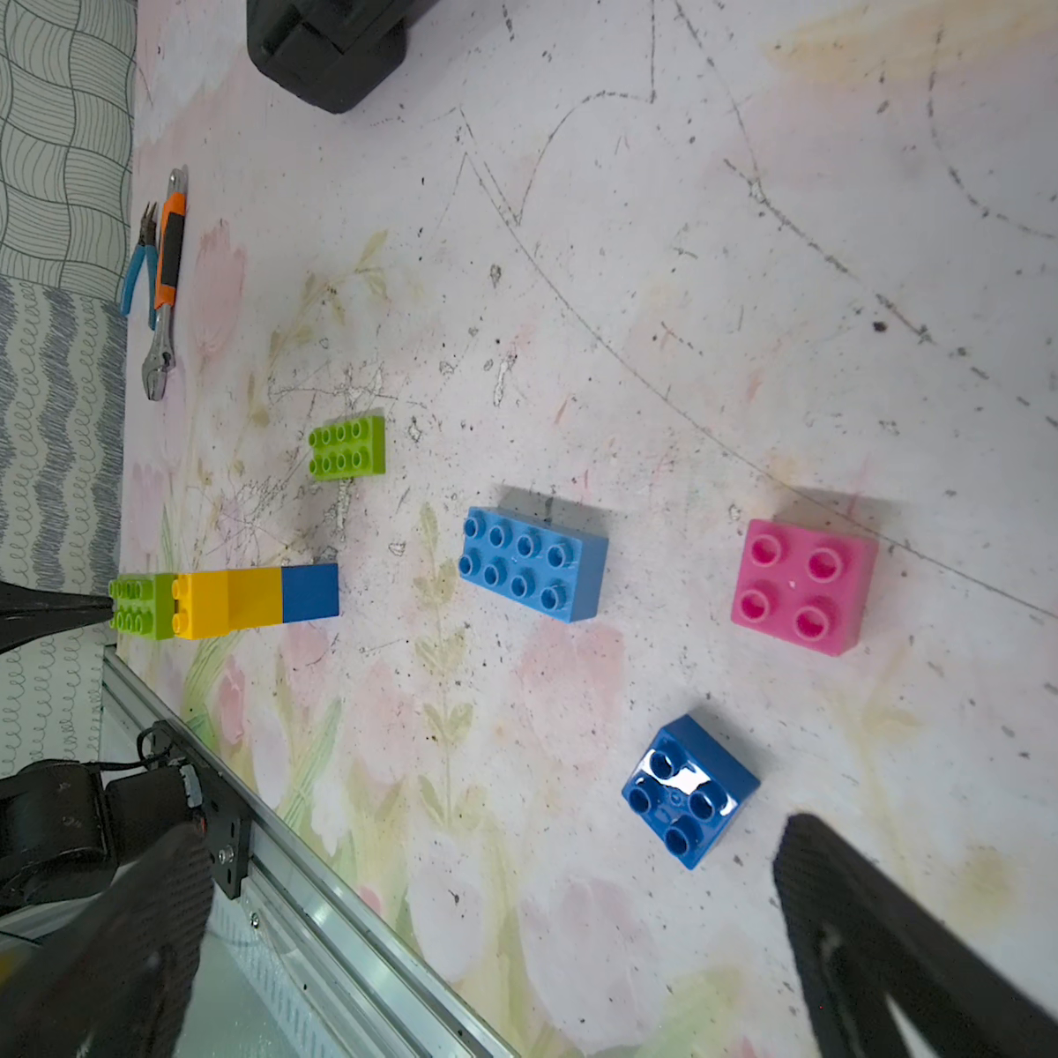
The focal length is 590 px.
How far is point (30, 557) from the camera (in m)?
0.674
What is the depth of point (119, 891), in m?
0.077
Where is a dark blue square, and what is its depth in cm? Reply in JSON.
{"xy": [688, 787], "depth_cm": 19.9}
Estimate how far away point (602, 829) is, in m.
0.244
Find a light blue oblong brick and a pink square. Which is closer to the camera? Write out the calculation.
Light blue oblong brick: at (530, 563), depth ≈ 24.6 cm
Pink square: at (802, 587), depth ≈ 17.5 cm
Depths: 17.5 < 24.6
Closer to the camera: pink square
